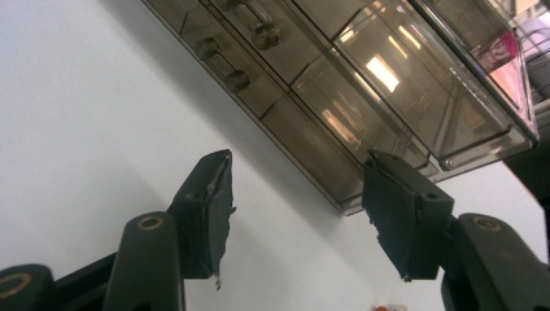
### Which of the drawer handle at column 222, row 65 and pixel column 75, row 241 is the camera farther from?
the drawer handle at column 222, row 65

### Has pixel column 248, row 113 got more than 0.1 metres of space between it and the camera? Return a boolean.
true

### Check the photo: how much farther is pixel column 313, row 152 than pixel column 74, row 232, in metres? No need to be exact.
roughly 0.05 metres

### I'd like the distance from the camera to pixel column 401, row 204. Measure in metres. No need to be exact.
roughly 0.08 metres

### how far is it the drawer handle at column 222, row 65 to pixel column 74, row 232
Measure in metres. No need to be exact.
roughly 0.11 metres

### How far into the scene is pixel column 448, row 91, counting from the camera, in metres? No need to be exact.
roughly 0.11 metres

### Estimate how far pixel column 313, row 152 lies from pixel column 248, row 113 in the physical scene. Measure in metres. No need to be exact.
roughly 0.05 metres

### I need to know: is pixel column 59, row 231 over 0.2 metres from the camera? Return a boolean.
false

